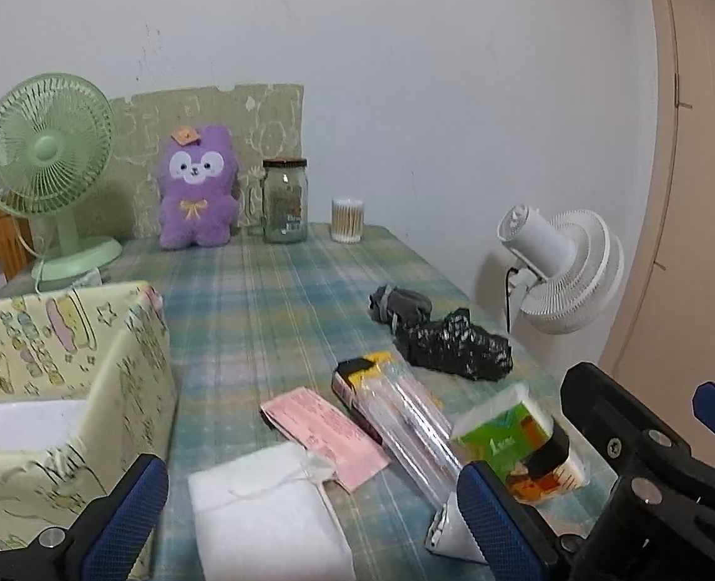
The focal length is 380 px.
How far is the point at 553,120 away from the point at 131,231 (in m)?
0.980

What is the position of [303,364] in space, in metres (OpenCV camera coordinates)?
(-0.045, 0.063, 0.318)

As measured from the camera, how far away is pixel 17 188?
361mm

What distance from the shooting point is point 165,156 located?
571mm

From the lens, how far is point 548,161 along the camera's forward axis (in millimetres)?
843

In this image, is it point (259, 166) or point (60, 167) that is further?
point (259, 166)

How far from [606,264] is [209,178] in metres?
0.722

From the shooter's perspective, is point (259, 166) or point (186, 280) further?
point (259, 166)

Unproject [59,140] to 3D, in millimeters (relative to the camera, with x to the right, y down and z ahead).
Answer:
(-384, -225, 374)

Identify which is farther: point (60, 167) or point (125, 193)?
point (125, 193)

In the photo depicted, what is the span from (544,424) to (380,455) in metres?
0.105

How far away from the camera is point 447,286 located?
0.512 metres

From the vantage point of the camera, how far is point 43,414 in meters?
0.206

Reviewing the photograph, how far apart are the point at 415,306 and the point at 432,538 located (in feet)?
0.763

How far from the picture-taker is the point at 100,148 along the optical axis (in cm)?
43.9

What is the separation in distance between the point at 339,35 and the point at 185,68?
0.935 feet

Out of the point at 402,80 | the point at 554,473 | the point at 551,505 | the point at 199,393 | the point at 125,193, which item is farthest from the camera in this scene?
the point at 402,80

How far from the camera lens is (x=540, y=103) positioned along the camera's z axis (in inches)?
30.52

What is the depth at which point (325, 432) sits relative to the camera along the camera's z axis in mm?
234

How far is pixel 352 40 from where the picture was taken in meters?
0.625

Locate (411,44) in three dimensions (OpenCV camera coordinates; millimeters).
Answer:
(122, -499, 655)

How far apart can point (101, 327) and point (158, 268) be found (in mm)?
324

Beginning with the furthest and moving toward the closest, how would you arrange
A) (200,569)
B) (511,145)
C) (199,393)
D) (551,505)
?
1. (511,145)
2. (199,393)
3. (551,505)
4. (200,569)
